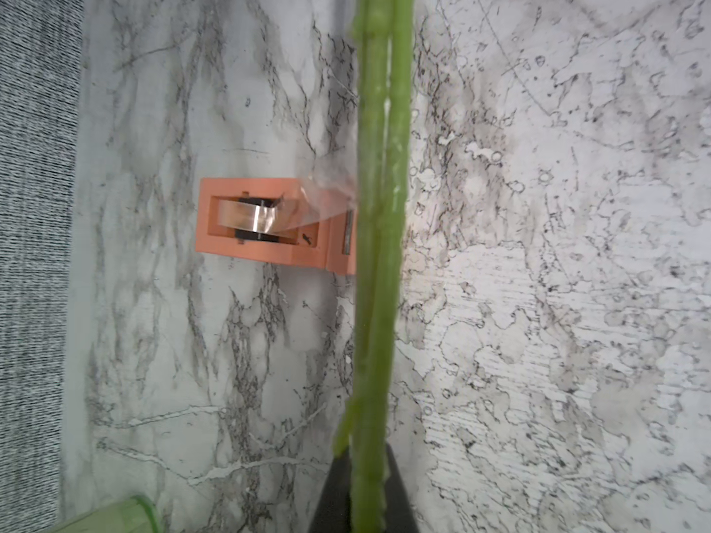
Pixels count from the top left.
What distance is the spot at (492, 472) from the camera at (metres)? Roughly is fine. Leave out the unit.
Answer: 0.17
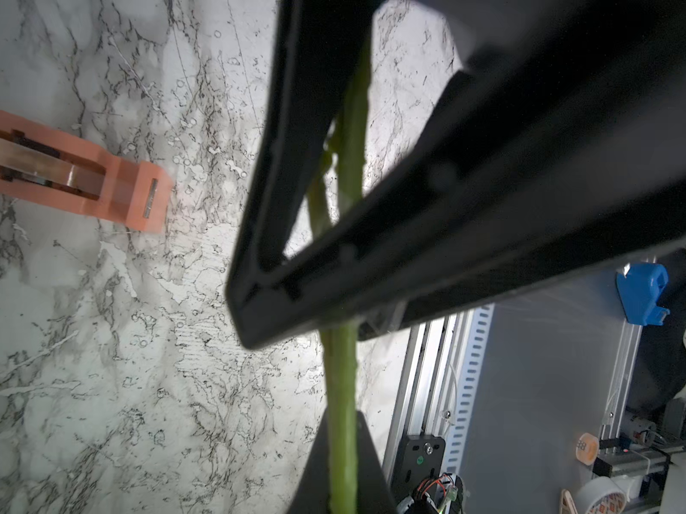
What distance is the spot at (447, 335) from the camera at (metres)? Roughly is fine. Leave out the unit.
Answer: 0.39
